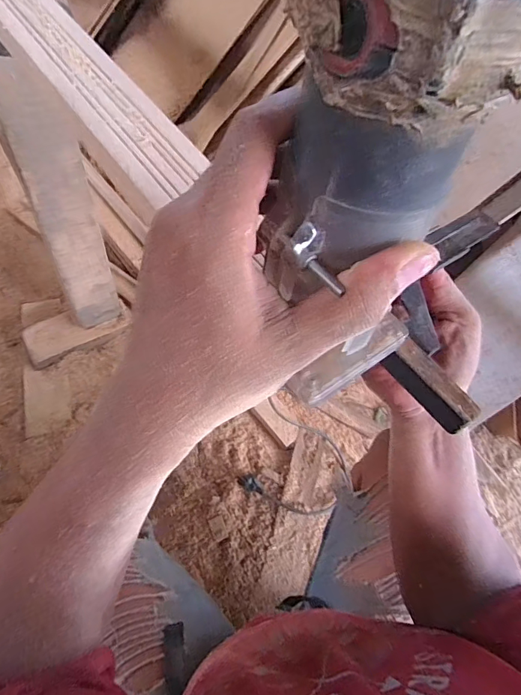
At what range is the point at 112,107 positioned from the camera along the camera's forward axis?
358 millimetres

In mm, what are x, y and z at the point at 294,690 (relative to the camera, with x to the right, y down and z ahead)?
(26, 259, 324)

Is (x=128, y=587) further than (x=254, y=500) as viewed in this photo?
No

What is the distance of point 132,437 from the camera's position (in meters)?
0.190

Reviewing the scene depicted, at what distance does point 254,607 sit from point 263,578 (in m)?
0.053

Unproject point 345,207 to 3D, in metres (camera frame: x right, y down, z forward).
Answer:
(0.032, -0.052, 0.160)

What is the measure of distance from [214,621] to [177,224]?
0.635 m

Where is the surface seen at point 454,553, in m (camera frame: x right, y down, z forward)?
(0.170, 0.181, 0.376)

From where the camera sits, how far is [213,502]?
94.0 centimetres

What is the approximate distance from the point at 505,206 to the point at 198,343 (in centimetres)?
97.6

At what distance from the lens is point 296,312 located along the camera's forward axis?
176mm

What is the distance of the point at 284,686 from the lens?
1.093 feet

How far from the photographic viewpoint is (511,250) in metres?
0.950

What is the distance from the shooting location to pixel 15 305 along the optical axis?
1.205 m

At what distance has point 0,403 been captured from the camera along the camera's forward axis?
1054mm

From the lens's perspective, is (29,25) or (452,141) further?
(29,25)

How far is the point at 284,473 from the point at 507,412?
0.566 metres

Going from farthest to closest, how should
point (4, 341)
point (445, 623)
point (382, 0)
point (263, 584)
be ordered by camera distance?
point (4, 341), point (263, 584), point (445, 623), point (382, 0)

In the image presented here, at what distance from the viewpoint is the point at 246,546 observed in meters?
0.893

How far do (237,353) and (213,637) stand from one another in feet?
1.913

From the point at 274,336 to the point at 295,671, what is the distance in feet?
1.083

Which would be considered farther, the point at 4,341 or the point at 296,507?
the point at 4,341

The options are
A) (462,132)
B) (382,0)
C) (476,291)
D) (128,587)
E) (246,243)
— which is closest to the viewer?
(382,0)
